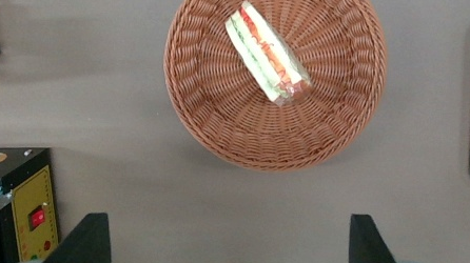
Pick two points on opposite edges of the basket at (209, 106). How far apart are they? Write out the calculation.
Actual size ≈ 29.3 cm
Edge pixels: (163, 61), (386, 61)
Size in the image = 386 - 163 = 223 px
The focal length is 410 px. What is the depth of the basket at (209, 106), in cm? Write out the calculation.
Distance = focal length × actual size / size in the image = 410 × 29.3 / 223 = 53.9 cm
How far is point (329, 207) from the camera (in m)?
0.638
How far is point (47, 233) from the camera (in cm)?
60.8
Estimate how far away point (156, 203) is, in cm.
64.0
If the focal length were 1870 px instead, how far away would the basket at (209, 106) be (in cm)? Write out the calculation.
Distance = focal length × actual size / size in the image = 1870 × 29.3 / 223 = 245.7 cm
